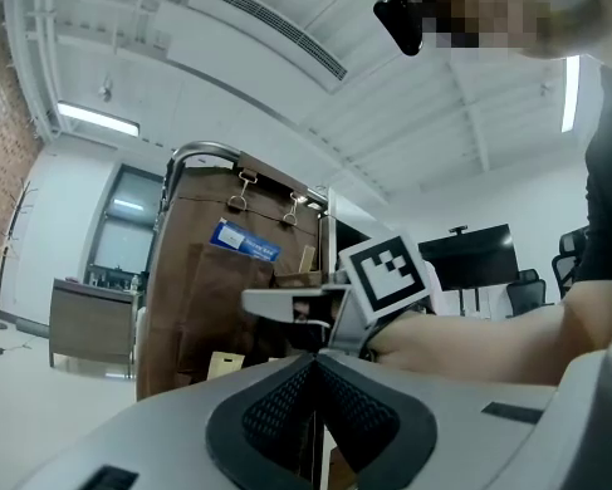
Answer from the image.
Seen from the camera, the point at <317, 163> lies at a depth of 116.5 in.
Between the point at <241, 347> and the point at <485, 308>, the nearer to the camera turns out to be the point at <241, 347>.
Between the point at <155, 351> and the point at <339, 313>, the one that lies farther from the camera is the point at <155, 351>.
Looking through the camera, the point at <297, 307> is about 6.8 in away.
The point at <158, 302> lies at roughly 8.8 in from the camera.
